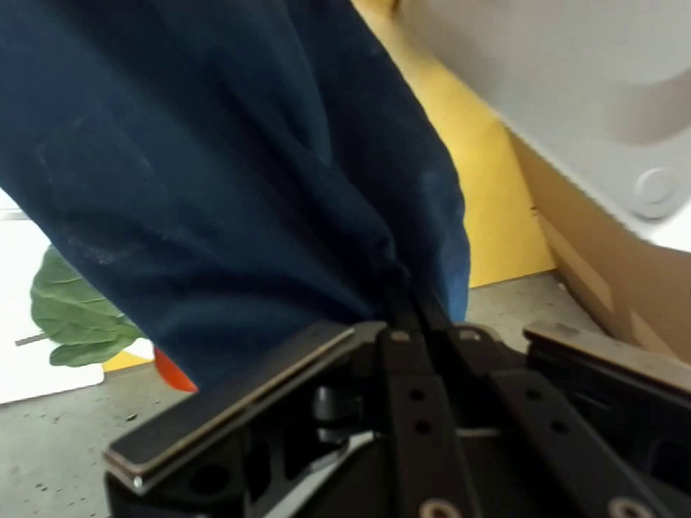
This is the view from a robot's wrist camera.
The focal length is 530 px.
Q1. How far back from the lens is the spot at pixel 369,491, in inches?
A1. about 3.3 in

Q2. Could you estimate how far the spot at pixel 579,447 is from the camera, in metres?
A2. about 0.084 m

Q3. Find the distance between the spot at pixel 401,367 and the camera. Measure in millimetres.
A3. about 109 mm

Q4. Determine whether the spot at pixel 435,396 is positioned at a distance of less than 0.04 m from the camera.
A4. no

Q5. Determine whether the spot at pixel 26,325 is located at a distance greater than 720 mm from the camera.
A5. no

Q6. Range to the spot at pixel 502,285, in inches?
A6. about 27.1 in

